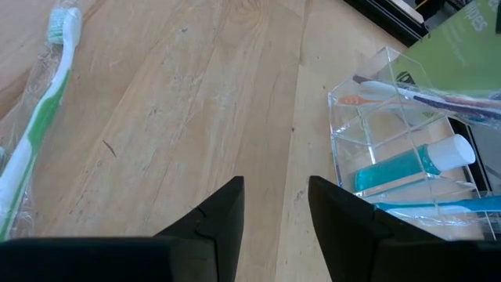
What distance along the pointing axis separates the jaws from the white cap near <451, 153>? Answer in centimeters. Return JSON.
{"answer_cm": 6.6}
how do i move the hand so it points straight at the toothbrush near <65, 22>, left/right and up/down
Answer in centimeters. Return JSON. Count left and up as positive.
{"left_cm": 13.3, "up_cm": 7.1}
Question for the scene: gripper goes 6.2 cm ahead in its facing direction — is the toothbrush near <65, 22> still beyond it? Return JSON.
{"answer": true}
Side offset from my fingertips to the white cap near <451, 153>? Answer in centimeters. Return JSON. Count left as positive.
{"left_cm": -12.9}
